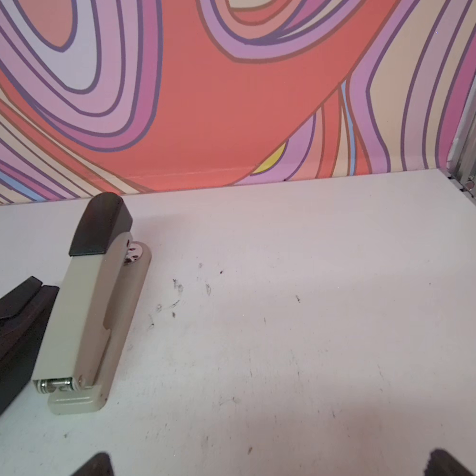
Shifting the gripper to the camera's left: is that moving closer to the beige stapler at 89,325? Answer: Yes
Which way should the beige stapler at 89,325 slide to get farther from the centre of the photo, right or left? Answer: Left
